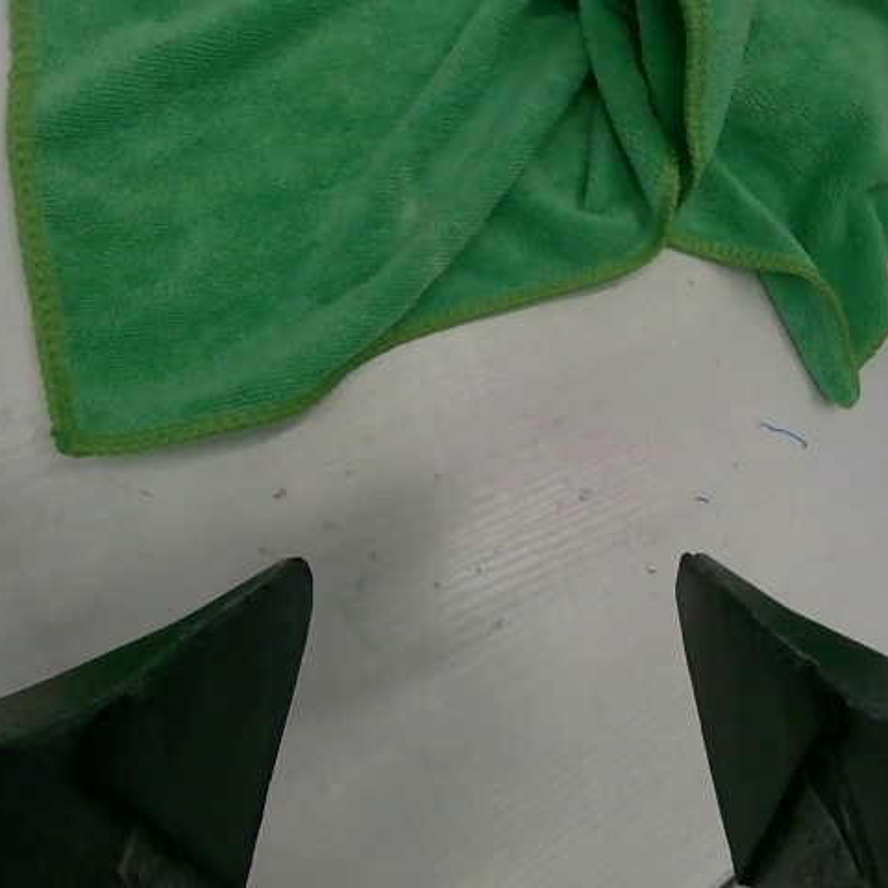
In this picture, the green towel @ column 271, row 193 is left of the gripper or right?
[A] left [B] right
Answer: A
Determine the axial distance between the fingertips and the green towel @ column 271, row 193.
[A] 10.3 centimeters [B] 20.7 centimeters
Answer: A
